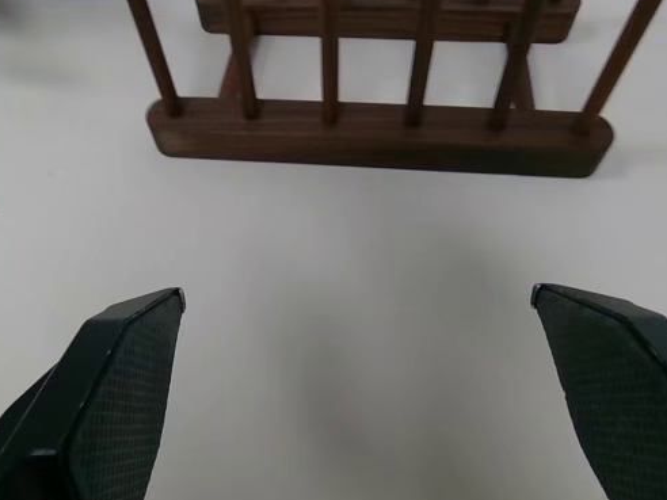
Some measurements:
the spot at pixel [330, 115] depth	23.6 centimeters
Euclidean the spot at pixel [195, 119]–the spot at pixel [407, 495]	17.7 centimeters
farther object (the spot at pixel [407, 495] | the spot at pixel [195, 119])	The spot at pixel [195, 119]
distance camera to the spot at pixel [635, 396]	7.5 centimeters
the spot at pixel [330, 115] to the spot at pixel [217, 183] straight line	6.0 centimeters
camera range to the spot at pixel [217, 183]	24.8 centimeters
